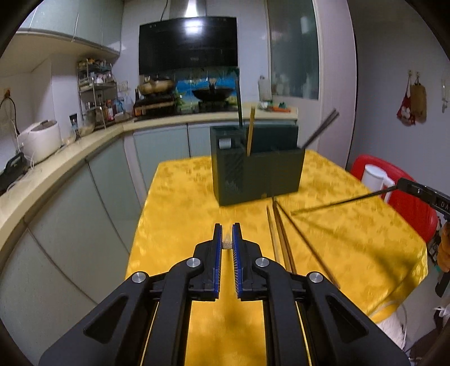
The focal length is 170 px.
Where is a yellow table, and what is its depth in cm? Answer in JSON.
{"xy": [180, 209], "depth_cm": 37.9}
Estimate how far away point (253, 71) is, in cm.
135.8
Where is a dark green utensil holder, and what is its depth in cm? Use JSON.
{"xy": [259, 174], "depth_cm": 36.3}
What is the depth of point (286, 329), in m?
0.04
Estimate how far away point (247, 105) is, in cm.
143.5
